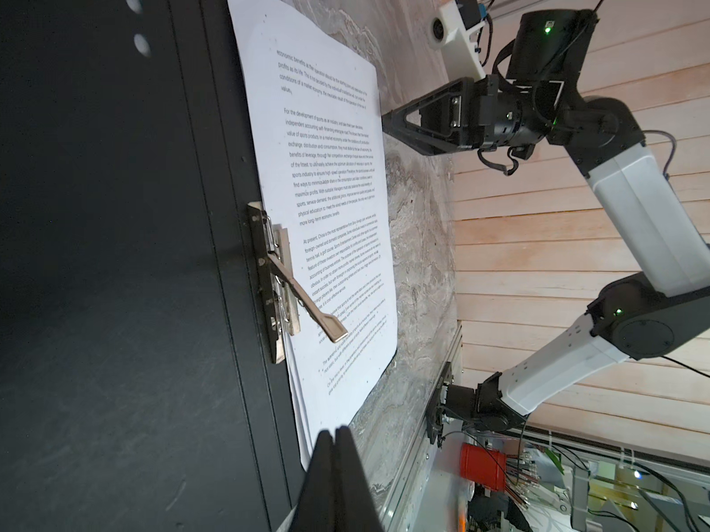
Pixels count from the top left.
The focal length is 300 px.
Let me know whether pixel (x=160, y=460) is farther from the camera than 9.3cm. Yes
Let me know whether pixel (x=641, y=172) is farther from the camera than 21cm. Yes
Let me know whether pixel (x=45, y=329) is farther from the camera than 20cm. No
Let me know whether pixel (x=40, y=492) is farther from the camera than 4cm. Yes
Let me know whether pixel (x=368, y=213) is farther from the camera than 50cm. No
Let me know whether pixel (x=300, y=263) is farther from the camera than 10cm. Yes
